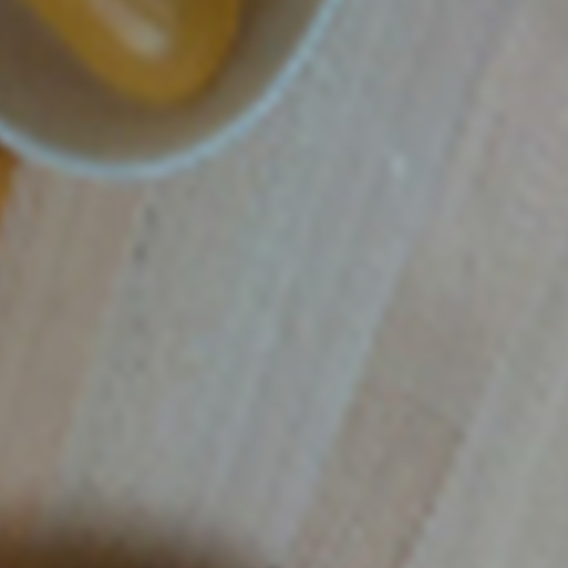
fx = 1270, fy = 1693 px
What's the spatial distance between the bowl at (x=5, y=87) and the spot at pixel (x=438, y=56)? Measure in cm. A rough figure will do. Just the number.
11
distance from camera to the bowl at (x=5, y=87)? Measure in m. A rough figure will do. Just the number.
0.28
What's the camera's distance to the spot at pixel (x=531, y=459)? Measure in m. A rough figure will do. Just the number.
0.35
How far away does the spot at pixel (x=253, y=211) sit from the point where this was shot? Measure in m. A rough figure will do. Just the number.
0.33
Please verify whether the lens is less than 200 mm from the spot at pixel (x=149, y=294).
no
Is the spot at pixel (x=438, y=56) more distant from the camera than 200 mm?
yes
